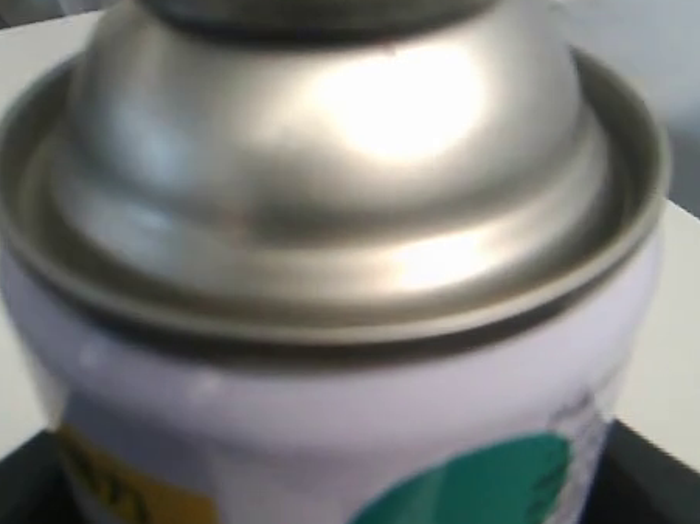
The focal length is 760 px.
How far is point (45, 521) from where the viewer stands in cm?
8.5

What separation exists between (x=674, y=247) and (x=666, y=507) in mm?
506

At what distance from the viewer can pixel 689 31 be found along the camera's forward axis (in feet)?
2.347

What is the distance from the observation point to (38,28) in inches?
31.76

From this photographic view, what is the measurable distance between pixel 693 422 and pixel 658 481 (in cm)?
37.5

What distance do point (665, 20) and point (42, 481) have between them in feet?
2.519

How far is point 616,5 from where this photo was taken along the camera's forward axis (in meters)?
0.773

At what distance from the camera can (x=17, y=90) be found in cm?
69.9

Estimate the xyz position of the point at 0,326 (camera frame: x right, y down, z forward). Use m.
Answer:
(-0.214, 0.039, 0.463)

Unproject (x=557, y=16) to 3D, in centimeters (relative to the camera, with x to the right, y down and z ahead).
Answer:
(22.4, -26.5, 84.2)

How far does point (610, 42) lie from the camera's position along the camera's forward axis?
79.2 centimetres

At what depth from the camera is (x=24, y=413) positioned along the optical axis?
411 mm

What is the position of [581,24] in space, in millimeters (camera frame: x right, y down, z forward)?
(241, -249, 816)

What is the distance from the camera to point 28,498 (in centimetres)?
8.3

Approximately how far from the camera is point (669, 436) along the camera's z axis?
0.415 meters
